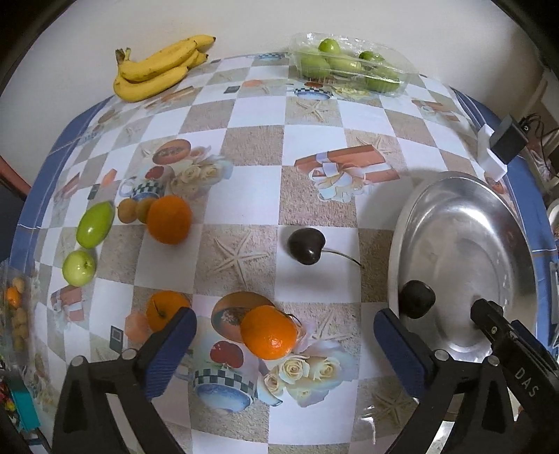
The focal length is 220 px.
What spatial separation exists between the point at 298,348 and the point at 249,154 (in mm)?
182

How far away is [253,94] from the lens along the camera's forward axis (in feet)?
0.774

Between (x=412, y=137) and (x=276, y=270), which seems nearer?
(x=276, y=270)

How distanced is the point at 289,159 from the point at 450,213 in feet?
0.572

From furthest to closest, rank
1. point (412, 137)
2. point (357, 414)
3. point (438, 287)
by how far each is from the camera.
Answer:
point (412, 137), point (438, 287), point (357, 414)

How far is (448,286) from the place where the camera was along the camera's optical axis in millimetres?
151

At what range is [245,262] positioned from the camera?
0.167 meters

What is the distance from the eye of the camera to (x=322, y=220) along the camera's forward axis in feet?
0.574

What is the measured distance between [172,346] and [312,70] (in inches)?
13.38

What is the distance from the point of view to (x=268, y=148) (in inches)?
7.91

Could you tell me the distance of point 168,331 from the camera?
0.081 meters

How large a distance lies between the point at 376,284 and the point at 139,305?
0.668 feet

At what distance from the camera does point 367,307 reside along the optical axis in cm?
15.1

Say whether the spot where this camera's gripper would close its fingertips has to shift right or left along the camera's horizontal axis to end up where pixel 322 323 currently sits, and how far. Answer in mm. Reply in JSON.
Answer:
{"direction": "right", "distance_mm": 29}

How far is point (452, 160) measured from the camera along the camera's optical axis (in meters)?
0.197

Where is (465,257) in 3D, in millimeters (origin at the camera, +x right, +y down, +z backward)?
(182, 12, -158)

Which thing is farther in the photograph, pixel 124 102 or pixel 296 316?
pixel 124 102

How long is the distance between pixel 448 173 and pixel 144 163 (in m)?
0.333

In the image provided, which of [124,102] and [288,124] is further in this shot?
[124,102]

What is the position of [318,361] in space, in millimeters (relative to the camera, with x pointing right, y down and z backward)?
(26, 85, -140)

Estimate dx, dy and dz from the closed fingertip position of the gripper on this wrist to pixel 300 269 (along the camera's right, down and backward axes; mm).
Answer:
(14, -17, -33)

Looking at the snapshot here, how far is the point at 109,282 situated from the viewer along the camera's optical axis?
6.46 inches

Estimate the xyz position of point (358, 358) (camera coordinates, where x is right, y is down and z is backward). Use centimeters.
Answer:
(5.6, 8.5, -13.9)

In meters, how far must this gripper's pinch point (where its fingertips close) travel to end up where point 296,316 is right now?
0.029

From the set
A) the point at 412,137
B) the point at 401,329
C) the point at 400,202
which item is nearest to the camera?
the point at 401,329

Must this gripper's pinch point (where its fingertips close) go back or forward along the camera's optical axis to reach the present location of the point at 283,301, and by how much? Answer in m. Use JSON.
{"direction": "forward", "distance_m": 0.026}

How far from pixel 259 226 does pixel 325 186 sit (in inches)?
2.69
